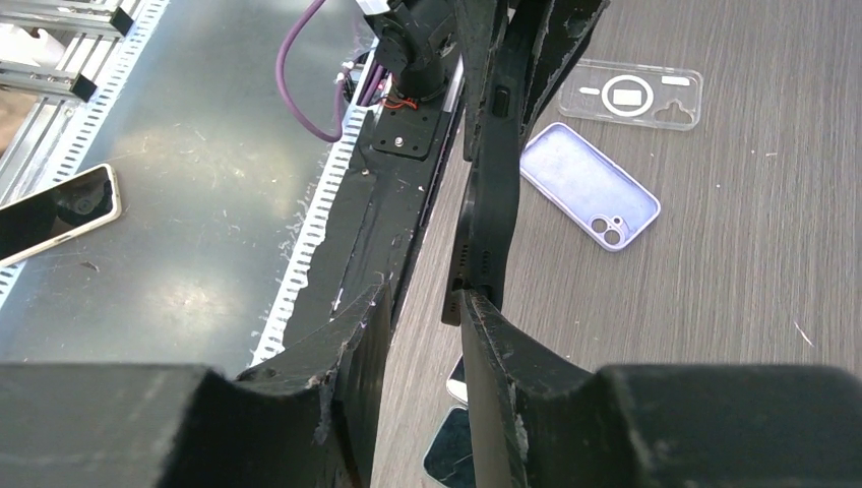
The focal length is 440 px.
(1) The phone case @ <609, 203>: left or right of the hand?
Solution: right
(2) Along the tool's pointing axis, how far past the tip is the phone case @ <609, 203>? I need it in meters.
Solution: 0.25 meters
